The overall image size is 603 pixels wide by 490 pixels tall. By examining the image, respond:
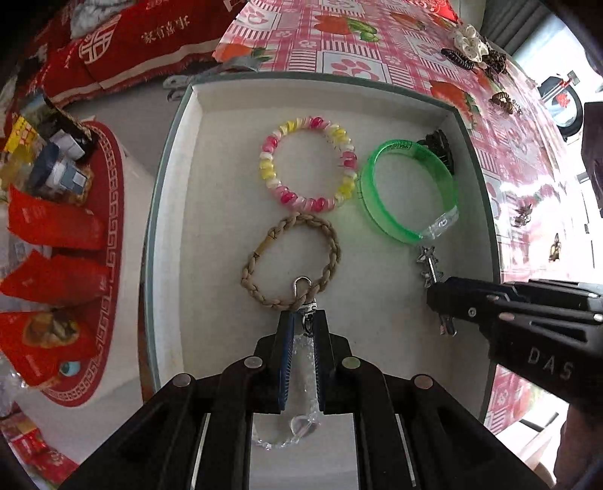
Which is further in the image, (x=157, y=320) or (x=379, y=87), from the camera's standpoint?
(x=379, y=87)

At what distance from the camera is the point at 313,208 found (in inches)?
5.27

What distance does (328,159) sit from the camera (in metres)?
0.142

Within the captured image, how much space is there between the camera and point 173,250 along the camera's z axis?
0.397 ft

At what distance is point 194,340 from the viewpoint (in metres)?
0.123

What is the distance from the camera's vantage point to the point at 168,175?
110 millimetres

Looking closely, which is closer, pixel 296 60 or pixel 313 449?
pixel 313 449

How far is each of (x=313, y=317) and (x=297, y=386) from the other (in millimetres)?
49

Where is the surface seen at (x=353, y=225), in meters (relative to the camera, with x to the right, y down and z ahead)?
(0.030, -0.020, 0.139)

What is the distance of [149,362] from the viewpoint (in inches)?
3.52

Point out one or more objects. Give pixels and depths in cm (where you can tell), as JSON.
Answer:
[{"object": "silver lobster clasp", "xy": [307, 308], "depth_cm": 12.8}, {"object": "braided tan cord bracelet", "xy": [292, 262]}]

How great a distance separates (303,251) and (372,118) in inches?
4.65

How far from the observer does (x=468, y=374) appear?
0.127m

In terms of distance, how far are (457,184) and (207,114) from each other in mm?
200

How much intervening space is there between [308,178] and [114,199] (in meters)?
0.411

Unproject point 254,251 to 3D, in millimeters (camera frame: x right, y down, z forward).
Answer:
(-28, -3, 128)

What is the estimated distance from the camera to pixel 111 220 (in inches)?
12.46
